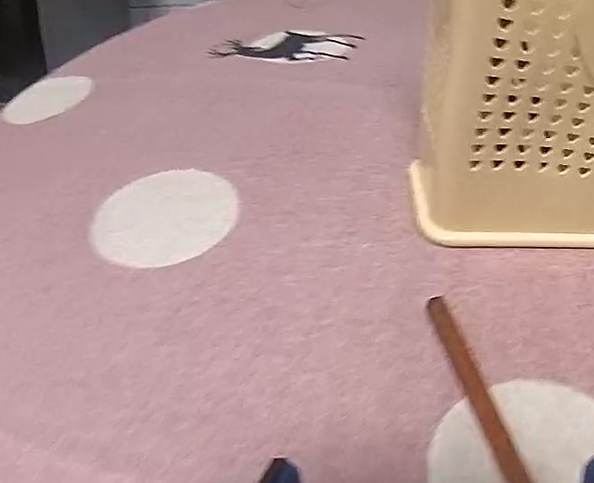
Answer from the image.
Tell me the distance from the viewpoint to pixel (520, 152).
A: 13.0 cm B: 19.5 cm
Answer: B
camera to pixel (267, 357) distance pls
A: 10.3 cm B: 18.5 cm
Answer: B
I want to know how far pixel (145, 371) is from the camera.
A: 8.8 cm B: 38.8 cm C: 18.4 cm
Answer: C
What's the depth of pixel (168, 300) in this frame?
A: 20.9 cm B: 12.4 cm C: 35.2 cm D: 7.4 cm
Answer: A
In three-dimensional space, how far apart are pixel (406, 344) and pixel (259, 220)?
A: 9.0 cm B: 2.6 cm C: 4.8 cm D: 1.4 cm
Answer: A
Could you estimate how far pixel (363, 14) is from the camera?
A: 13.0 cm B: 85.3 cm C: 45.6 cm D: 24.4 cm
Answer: C
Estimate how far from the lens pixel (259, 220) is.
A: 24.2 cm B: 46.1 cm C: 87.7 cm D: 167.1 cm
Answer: A
